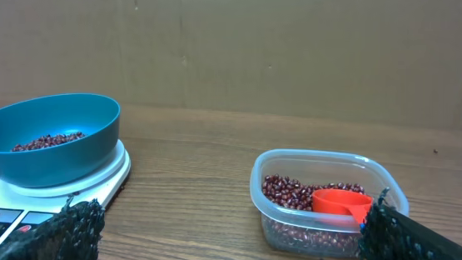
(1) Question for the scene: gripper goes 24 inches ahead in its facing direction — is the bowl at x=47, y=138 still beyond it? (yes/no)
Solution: No.
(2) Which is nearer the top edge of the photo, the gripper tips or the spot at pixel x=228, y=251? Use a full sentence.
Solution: The gripper tips are nearer the top of the photo than the spot at pixel x=228, y=251.
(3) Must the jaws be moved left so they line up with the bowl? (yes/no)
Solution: Yes.
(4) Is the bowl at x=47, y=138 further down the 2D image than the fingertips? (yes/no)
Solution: No.
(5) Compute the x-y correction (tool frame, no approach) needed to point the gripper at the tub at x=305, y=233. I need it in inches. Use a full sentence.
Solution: To center the tub on the tool axis, the gripper moves 2.7 inches right and 5.7 inches down.
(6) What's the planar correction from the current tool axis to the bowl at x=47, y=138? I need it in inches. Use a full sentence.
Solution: To line the gripper up with the bowl at x=47, y=138 in its own frame, it should move 10.9 inches left and 4.7 inches down.
